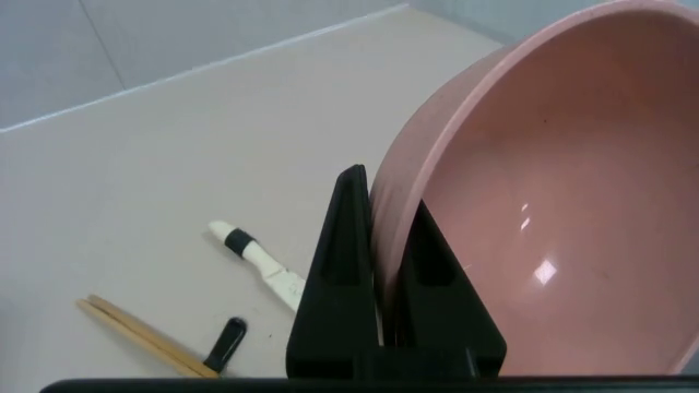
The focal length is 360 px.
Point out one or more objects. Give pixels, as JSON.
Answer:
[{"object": "black band", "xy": [238, 241]}]

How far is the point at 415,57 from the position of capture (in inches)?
26.70

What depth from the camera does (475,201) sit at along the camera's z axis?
14.8 cm

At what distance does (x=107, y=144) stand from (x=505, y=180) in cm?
50.8

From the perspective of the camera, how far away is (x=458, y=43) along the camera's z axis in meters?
0.722

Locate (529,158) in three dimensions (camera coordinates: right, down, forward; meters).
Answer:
(0.074, -0.018, 0.149)

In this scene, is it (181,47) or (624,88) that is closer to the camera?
(624,88)

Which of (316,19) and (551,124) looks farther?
(316,19)

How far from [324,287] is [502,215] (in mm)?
109

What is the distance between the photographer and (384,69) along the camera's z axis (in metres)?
0.640

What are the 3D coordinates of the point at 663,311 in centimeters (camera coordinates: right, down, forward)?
(12.6, 4.5, 14.5)

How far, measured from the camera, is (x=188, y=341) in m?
0.302

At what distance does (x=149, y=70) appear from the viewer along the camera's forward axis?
0.553 metres

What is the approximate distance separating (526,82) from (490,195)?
0.048 meters

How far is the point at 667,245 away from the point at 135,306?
376mm

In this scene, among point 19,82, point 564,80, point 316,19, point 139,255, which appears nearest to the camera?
point 564,80

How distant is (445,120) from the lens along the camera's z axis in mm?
83

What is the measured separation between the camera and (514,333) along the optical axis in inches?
5.99
